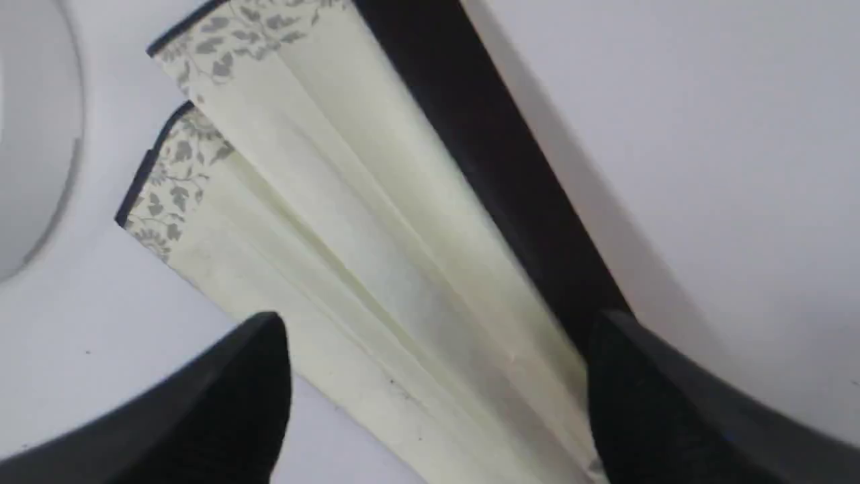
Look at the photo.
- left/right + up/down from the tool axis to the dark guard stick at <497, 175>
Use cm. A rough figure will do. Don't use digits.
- Two centimetres to the right; two centimetres up.
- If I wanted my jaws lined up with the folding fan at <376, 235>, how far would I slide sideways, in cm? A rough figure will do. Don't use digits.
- Two centimetres to the left.
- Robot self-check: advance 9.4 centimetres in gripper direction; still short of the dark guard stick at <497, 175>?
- No.
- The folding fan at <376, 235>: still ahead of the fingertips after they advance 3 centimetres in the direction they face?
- Yes.
